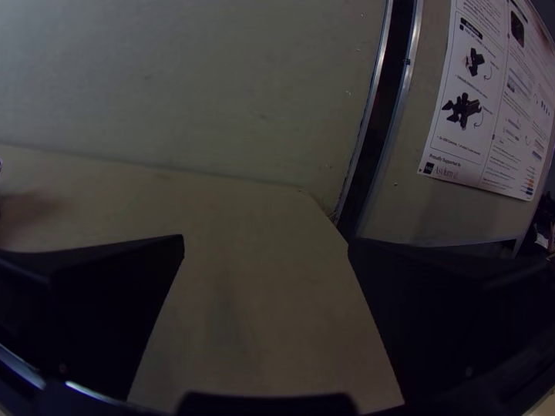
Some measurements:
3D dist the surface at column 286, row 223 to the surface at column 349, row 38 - 43 cm
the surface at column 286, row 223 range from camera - 43 cm
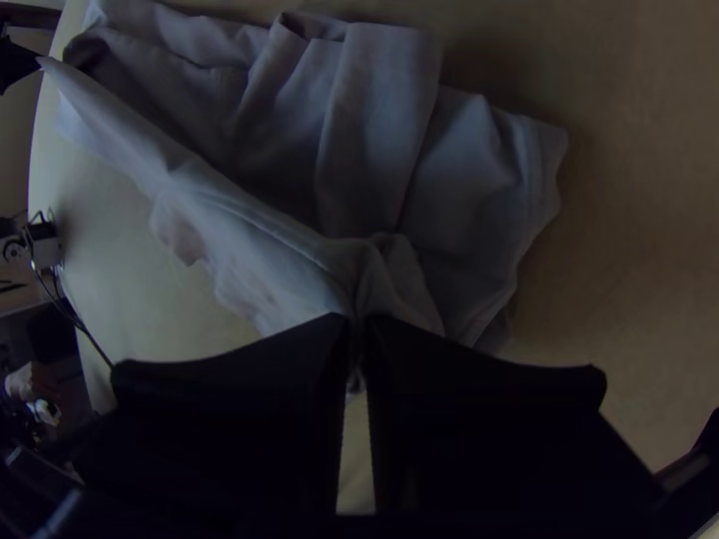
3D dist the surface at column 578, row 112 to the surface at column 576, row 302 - 10 cm
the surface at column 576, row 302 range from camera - 16 cm
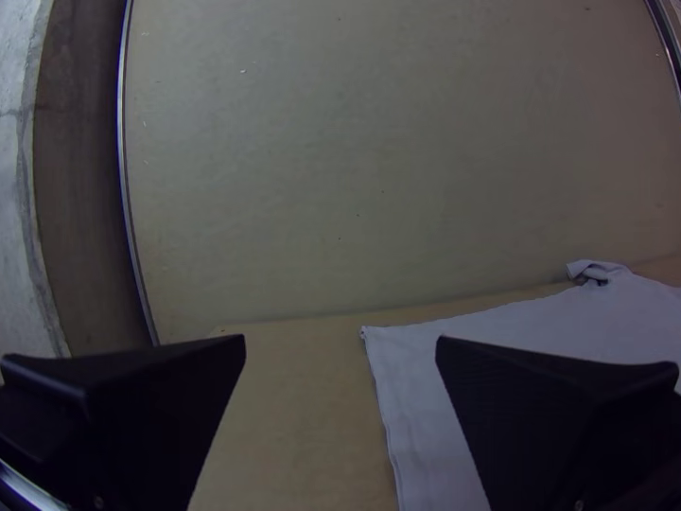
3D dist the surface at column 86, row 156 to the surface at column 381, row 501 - 68 cm
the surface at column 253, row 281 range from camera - 59 cm
